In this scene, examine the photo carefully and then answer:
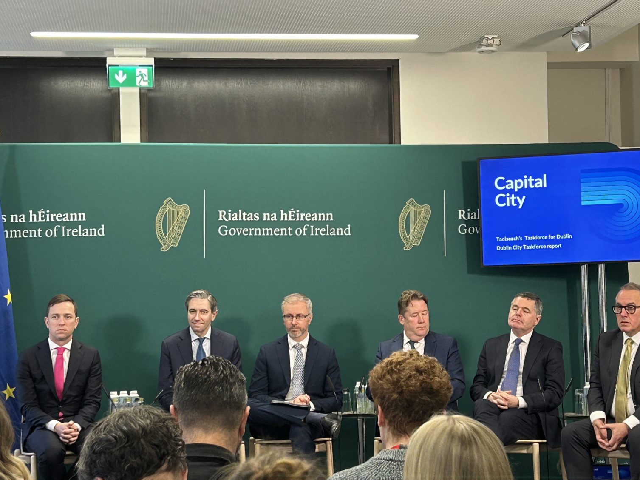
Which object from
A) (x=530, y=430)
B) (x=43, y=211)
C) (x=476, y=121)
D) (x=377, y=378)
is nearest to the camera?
(x=377, y=378)

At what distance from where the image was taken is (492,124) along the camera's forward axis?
28.1 feet

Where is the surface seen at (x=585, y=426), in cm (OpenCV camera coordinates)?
(165, 115, 582)

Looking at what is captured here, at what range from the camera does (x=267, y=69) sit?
28.2 ft

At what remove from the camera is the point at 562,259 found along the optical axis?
708 cm

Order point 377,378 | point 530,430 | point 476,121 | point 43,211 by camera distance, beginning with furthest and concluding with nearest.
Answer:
point 476,121 > point 43,211 > point 530,430 > point 377,378

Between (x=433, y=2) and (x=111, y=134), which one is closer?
(x=433, y=2)

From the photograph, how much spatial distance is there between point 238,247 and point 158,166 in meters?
0.89

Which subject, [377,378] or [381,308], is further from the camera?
[381,308]

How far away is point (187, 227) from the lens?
24.1ft

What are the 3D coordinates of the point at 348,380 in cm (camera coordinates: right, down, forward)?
(22, 109, 734)

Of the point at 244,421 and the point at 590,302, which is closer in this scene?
the point at 244,421

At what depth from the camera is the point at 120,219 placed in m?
7.28

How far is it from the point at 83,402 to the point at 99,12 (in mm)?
2853

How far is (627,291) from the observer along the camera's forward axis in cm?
581

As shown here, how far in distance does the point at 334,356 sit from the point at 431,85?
2.96 m

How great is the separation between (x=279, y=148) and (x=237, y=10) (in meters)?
1.12

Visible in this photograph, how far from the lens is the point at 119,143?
7424 millimetres

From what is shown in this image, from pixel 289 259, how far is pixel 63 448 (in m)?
2.32

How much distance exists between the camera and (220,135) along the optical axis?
8525 mm

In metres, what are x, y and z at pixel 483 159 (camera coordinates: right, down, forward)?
(1.27, -0.62, 7.28)

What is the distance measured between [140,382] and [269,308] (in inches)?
44.5

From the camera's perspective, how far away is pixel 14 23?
23.7 ft
